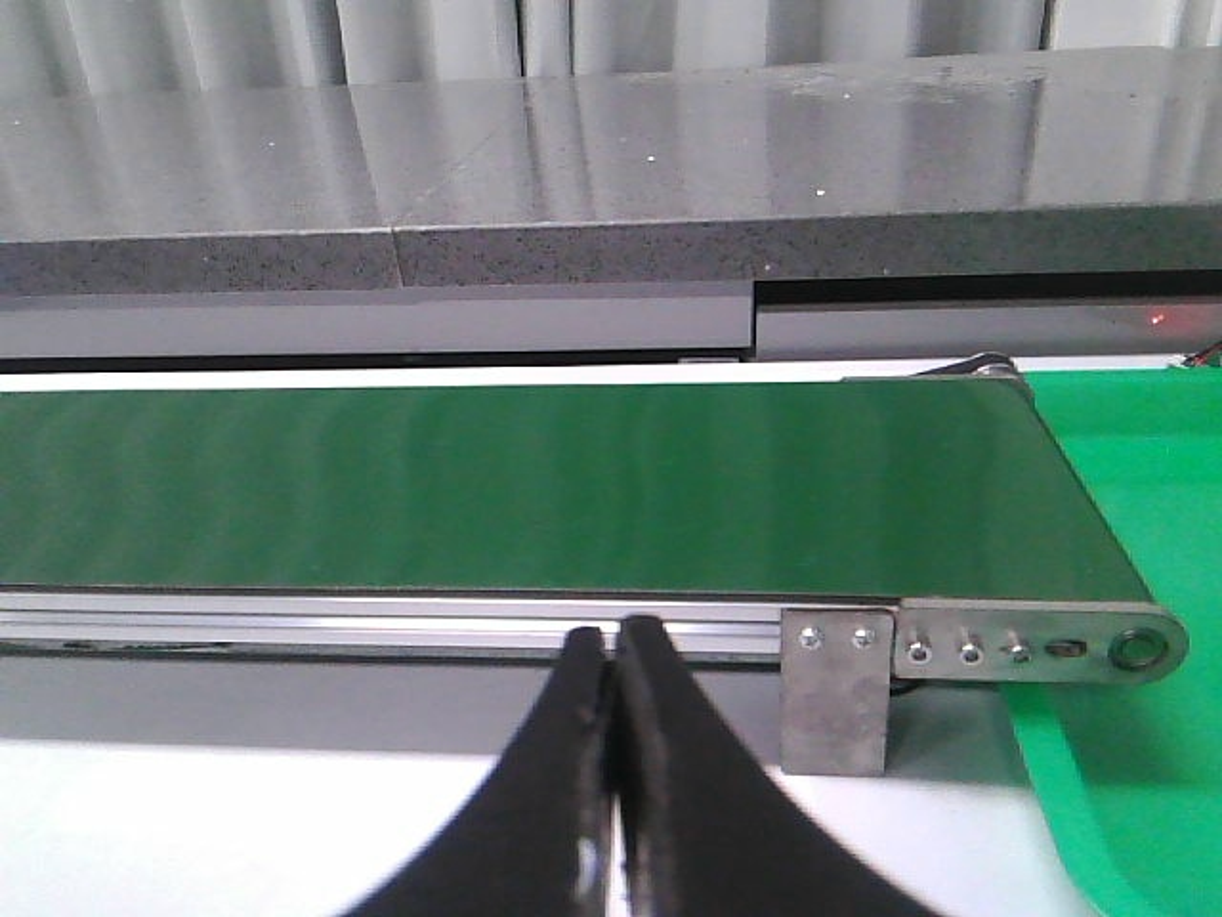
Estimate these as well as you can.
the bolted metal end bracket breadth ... 0.03m
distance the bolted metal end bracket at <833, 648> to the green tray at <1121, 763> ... 0.11m
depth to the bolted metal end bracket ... 0.29m
